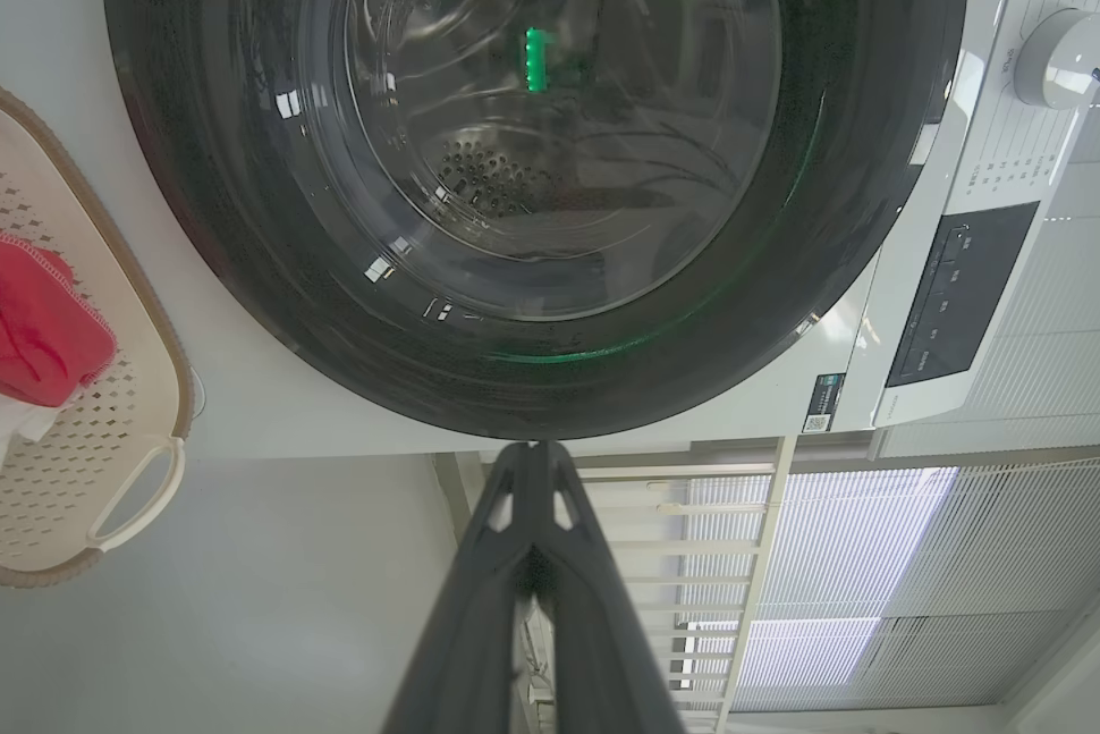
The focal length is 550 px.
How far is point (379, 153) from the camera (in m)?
0.399
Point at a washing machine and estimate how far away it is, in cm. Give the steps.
Location: (615, 210)
Edges: (174, 213), (1041, 213)
Apparent size = 1041 - 174 = 867 px
True size ≈ 58.6 cm
Depth = focal length * true size / apparent size = 550 * 58.6 / 867 = 37.2 cm
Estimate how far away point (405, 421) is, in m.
0.496
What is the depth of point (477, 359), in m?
0.409
